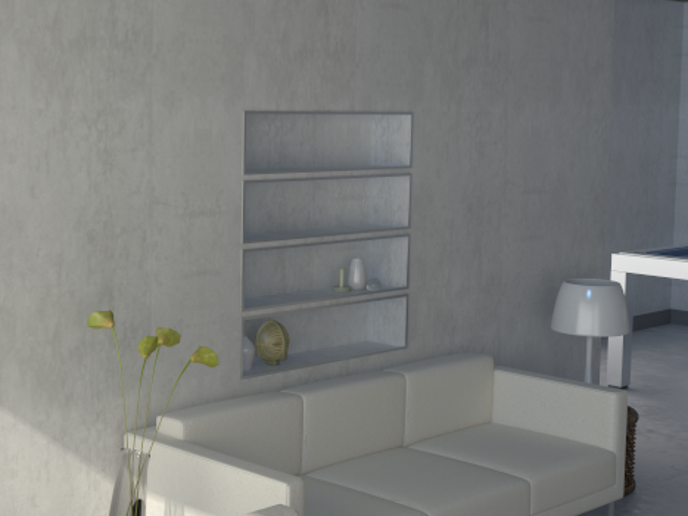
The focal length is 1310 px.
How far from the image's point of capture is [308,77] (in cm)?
492

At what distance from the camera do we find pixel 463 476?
15.5 ft

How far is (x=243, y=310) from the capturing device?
15.7 ft

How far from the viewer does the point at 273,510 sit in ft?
11.9

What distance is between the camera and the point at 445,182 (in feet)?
18.3

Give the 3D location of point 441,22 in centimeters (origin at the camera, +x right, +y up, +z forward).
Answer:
(41, 98, 545)

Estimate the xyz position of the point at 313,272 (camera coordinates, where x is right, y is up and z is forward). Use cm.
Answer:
(-13, -6, 535)

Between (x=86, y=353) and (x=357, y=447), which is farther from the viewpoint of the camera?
(x=357, y=447)

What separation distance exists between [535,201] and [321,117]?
1.28m

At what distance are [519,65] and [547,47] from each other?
23cm

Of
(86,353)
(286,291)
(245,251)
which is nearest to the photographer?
(86,353)

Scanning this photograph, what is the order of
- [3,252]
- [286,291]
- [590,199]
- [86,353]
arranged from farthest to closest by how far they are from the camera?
[590,199], [286,291], [86,353], [3,252]

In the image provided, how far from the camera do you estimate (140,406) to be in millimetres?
4496

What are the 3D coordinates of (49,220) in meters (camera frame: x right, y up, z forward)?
(-0.94, 0.12, 4.15)

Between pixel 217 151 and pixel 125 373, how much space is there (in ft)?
2.78

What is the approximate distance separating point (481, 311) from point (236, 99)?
68.4 inches

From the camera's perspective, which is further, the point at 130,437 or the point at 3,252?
the point at 130,437

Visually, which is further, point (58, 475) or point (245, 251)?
point (245, 251)

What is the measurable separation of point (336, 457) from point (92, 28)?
5.97 ft

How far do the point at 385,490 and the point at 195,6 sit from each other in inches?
70.8

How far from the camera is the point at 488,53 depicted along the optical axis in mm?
5697

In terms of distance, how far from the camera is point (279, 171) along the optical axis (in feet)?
15.9

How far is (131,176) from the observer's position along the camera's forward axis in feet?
14.3
